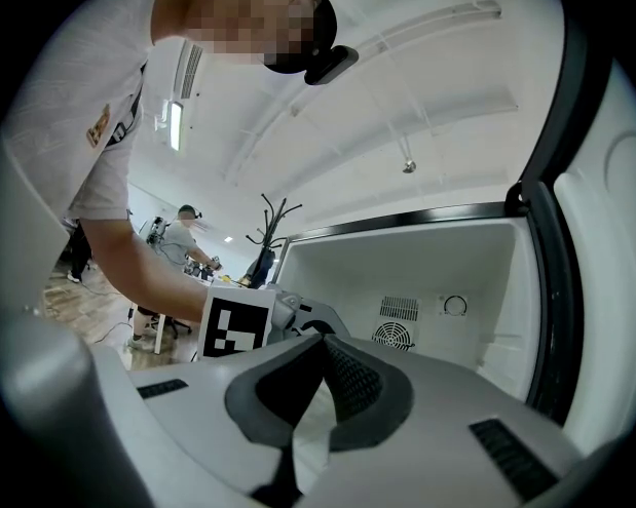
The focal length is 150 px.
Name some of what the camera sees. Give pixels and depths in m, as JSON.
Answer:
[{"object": "dial", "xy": [456, 307], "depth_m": 0.243}, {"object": "fan vent", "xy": [399, 309], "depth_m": 0.325}]

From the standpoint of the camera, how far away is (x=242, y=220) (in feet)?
17.847

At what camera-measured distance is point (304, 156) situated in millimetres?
3236

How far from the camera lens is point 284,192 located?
4.493m

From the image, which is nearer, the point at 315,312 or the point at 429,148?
the point at 315,312

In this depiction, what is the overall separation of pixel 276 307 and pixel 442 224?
210mm

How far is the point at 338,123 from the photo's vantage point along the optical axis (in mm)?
2389

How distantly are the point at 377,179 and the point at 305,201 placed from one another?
2.268 meters

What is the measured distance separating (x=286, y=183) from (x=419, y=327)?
455.7 cm

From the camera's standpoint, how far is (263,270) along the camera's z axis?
116.5cm

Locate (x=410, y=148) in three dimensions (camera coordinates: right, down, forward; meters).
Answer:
(1.741, -2.015, 2.339)

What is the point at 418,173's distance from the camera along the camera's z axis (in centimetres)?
277.1

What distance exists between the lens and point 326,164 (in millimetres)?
3333

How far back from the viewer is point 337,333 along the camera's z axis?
0.625 ft

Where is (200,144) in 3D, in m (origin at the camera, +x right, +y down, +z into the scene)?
(-3.019, -2.815, 2.947)

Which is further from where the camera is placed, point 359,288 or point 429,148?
point 429,148

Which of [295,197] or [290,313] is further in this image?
[295,197]

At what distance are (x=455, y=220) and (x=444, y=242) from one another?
0.117ft
